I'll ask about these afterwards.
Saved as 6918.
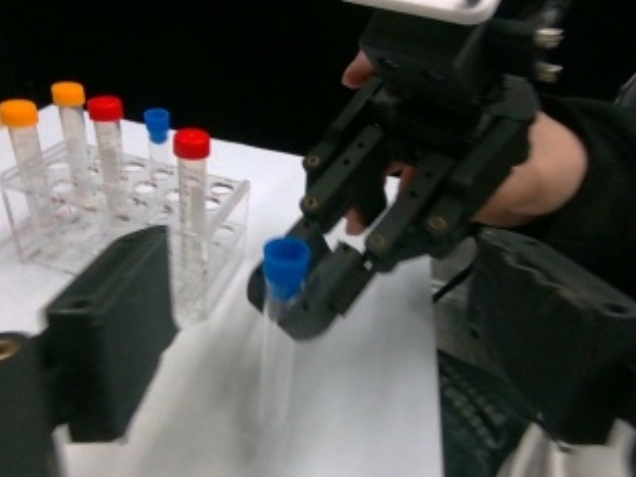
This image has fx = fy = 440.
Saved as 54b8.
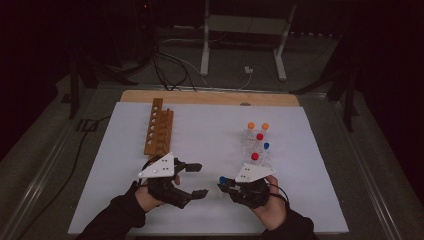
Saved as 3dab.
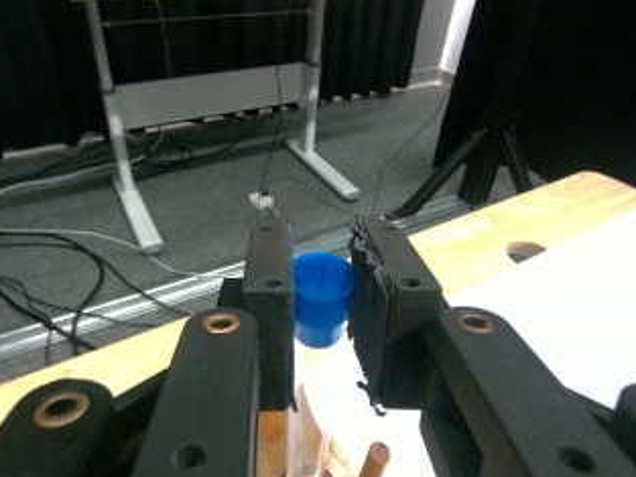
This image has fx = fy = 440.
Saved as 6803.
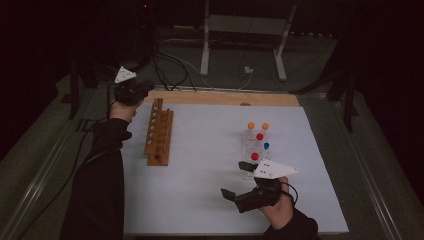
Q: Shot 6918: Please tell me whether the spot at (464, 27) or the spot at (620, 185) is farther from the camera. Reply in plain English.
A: From the camera's viewpoint, the farther of the spot at (464, 27) and the spot at (620, 185) is the spot at (620, 185).
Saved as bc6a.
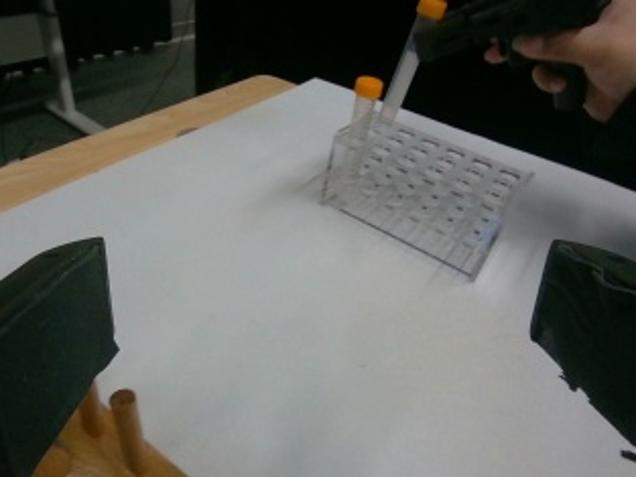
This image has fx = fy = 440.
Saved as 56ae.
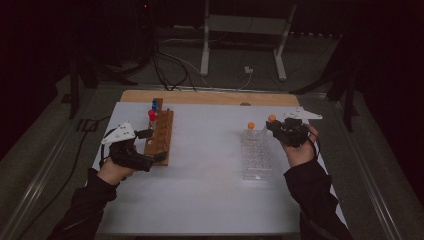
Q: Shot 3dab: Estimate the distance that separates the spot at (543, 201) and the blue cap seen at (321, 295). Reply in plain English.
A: distance from the spot at (543, 201) to the blue cap seen at (321, 295) is roughly 54.4 cm
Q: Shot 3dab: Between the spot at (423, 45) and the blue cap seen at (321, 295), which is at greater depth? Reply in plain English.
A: Of the spot at (423, 45) and the blue cap seen at (321, 295), the camera is farther from the spot at (423, 45).
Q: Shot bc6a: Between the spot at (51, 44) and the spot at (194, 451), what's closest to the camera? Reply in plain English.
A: Weighing the spot at (51, 44) against the spot at (194, 451) for camera distance, the nearer is the spot at (194, 451).
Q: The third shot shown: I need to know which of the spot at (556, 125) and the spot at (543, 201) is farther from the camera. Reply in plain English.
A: Of the spot at (556, 125) and the spot at (543, 201), the more distant from the viewpoint is the spot at (556, 125).
